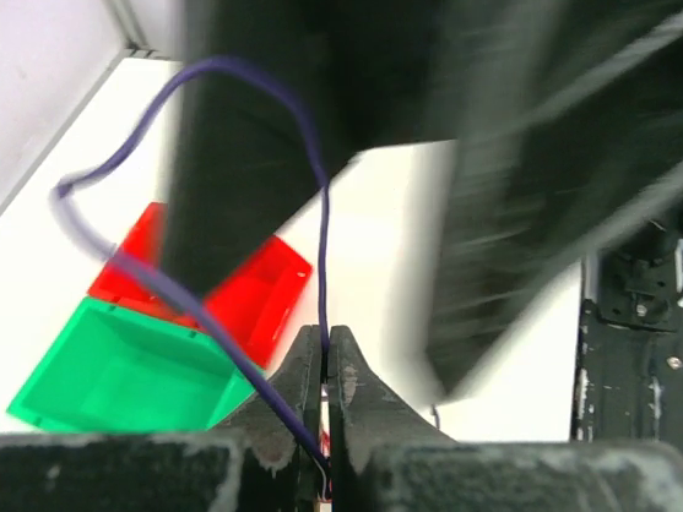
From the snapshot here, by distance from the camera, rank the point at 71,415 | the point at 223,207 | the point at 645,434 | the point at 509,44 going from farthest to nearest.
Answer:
the point at 71,415
the point at 645,434
the point at 223,207
the point at 509,44

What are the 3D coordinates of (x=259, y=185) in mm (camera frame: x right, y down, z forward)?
(-20, -17, 130)

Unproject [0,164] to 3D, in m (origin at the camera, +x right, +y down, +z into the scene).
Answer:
(-0.459, -0.123, 0.702)

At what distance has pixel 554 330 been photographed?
51.0cm

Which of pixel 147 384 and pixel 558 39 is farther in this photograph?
pixel 147 384

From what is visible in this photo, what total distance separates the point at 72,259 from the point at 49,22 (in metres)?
0.36

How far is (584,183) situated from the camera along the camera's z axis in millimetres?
82

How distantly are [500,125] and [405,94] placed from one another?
8.0cm

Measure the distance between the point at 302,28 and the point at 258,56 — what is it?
0.73 inches

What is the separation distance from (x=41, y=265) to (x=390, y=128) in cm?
60.3

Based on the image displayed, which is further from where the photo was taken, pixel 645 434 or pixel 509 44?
pixel 645 434

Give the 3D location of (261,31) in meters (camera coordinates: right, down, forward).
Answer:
(-0.019, -0.054, 0.127)

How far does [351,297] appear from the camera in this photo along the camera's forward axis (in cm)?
55.3

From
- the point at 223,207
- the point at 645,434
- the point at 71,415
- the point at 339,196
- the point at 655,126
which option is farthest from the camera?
the point at 339,196

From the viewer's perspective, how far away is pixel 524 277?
0.244 feet

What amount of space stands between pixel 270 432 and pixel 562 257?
50 millimetres

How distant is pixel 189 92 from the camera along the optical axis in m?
0.12

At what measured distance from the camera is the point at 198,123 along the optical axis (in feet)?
0.38

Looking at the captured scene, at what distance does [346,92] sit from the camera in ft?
0.50

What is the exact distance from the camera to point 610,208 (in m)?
0.09

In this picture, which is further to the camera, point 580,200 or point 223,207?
point 223,207

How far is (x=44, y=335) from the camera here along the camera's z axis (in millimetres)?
567

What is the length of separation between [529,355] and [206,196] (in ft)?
1.46
